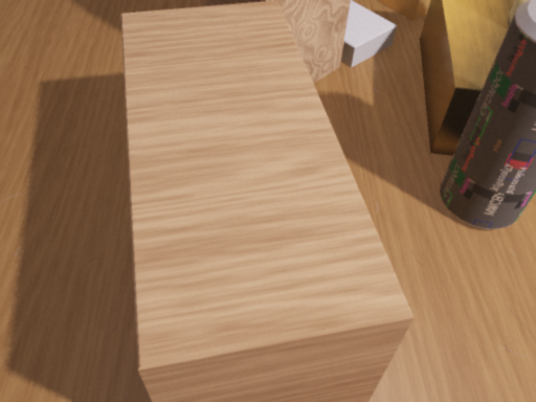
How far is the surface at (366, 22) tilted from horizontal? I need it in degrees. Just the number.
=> 0
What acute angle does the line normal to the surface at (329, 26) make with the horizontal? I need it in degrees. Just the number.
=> 0
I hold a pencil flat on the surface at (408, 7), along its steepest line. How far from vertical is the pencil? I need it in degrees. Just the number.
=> 0
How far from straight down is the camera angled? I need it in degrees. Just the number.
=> 40
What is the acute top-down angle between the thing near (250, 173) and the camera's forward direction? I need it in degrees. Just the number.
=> 14
